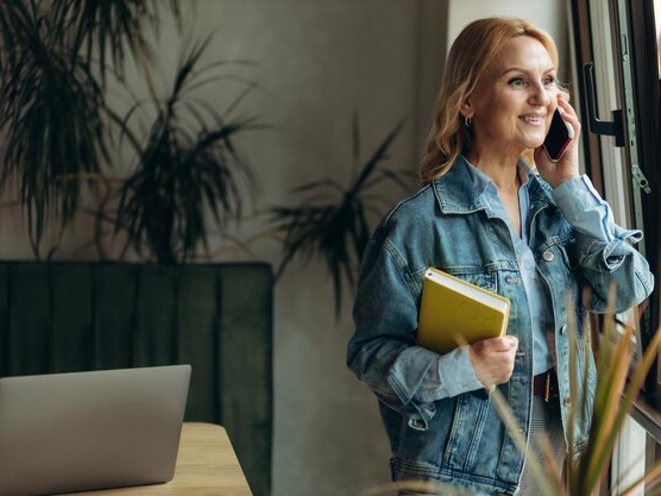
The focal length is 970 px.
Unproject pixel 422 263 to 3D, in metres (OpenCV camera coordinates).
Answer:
(0.19, 0.03, 1.96)

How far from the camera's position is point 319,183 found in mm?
3846

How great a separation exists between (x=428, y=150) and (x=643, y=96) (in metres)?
0.73

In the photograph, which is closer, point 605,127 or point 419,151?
point 605,127

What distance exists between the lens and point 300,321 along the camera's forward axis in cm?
397

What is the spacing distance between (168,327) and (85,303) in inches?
12.1

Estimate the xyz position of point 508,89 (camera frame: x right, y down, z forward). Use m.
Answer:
(0.36, -0.32, 1.98)

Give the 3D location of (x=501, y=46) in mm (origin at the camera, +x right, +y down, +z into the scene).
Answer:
(350, -413, 1984)

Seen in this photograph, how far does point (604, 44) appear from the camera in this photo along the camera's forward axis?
295 cm

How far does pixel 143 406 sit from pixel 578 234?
97 cm

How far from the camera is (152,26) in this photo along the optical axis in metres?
3.71

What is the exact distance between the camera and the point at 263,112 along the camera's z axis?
383cm

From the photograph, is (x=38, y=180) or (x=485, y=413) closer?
(x=485, y=413)

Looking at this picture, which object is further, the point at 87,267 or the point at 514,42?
the point at 87,267

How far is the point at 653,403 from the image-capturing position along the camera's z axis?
2480 mm

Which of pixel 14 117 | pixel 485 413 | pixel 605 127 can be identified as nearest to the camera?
pixel 485 413

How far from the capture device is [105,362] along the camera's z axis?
11.4ft

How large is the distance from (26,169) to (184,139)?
0.61 metres

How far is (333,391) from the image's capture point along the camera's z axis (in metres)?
4.01

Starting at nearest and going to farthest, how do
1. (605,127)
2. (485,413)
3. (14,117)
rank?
1. (485,413)
2. (605,127)
3. (14,117)

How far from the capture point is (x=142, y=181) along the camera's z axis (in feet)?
11.7

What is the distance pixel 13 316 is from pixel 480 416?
6.72 ft

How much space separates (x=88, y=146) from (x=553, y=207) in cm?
200
